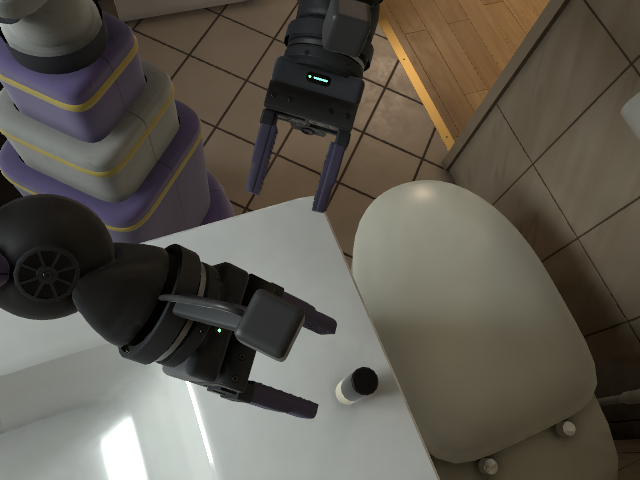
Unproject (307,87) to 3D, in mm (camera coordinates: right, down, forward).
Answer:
(-9, -114, 376)

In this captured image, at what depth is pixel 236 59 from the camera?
159.1cm

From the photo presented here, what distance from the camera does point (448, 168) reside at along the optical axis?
152.2cm

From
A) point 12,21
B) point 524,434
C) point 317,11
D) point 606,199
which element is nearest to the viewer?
point 317,11

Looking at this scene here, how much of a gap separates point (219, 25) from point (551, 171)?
3.689ft

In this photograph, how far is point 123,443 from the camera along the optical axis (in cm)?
48.1

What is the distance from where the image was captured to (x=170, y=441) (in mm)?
458

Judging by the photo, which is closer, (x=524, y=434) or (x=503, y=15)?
(x=524, y=434)

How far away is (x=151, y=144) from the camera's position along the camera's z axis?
0.79 m

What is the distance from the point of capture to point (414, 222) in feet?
3.11

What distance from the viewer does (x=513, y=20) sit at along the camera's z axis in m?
1.84

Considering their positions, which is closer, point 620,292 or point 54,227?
point 54,227

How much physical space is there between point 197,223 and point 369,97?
30.43 inches

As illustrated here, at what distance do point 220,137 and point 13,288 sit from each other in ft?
4.23

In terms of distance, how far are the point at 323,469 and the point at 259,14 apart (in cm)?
159.0

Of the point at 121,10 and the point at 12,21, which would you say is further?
the point at 121,10

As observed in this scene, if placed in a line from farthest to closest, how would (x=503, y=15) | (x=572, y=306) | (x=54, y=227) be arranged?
(x=503, y=15)
(x=572, y=306)
(x=54, y=227)

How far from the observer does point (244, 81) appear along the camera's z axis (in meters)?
1.56

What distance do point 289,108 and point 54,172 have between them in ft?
1.83

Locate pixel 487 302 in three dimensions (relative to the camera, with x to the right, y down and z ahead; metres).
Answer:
(0.300, 0.112, 0.902)

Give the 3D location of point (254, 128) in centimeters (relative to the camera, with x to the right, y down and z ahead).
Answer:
(-19.5, -33.2, 149.9)

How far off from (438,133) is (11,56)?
48.40 inches

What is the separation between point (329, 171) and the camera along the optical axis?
387 mm
